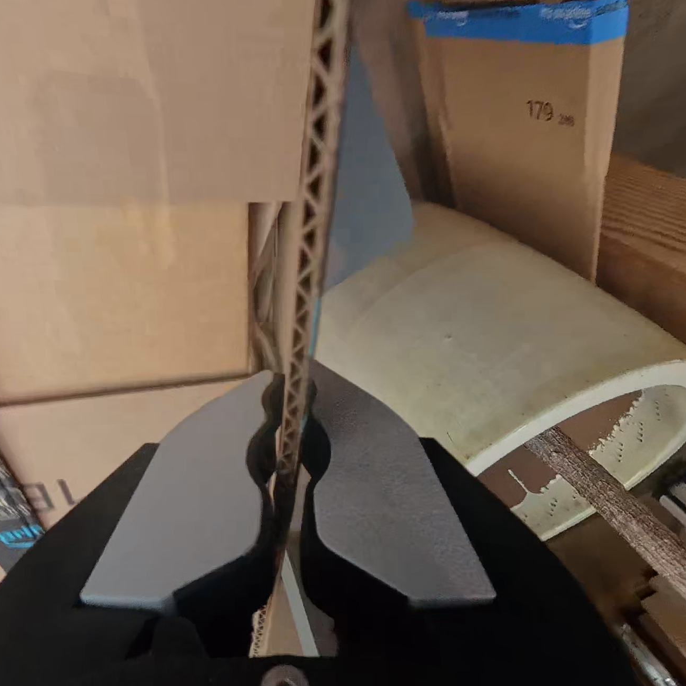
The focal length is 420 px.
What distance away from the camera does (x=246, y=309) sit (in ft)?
0.873

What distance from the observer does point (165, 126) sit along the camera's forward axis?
19.5 cm

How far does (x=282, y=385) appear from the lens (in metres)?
0.117

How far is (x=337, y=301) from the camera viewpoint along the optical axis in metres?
0.836

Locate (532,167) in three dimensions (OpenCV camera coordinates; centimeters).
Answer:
(31.2, -28.8, 82.9)

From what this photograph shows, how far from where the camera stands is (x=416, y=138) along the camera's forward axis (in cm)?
117.6

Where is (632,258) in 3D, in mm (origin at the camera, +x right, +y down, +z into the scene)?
(474, -130, 812)

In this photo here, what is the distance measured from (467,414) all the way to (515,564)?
518mm

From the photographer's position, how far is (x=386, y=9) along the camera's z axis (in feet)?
3.297

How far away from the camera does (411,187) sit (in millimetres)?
1238

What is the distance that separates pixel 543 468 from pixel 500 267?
1.578 ft

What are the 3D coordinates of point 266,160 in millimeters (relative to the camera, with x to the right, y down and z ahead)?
(-39, -86, 217)

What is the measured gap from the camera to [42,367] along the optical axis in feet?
0.703

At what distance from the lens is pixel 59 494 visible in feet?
0.773

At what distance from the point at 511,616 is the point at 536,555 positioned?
0.043 feet
